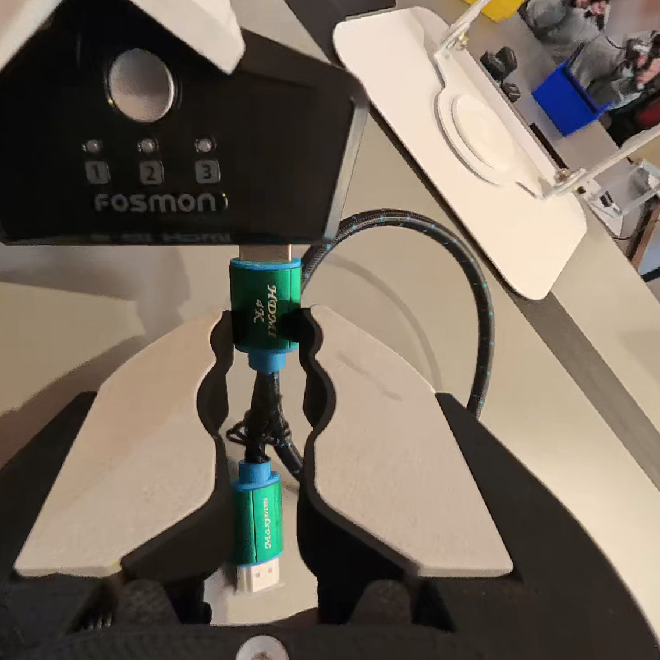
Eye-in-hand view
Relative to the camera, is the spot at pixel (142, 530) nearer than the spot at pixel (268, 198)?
Yes
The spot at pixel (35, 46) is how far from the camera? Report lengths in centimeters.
9.0 centimetres
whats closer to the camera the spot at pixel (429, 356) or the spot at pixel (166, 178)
The spot at pixel (166, 178)
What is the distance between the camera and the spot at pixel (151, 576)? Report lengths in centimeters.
6.3 centimetres
